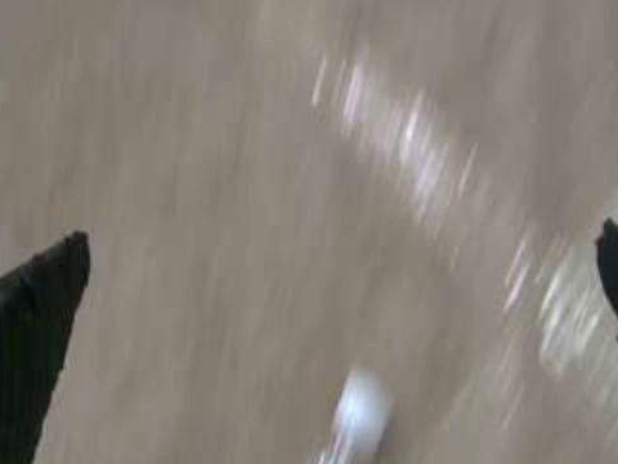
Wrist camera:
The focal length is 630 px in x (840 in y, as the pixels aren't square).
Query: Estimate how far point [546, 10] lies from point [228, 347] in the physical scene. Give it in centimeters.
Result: They're about 30.7 centimeters apart.
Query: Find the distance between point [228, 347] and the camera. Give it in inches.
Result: Close to 20.1 inches.
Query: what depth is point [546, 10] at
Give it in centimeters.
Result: Estimated at 45.9 centimeters.
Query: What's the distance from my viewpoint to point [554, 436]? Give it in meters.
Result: Point [554, 436] sits about 0.364 meters away.
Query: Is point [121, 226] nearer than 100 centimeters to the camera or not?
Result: yes
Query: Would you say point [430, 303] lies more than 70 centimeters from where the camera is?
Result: no
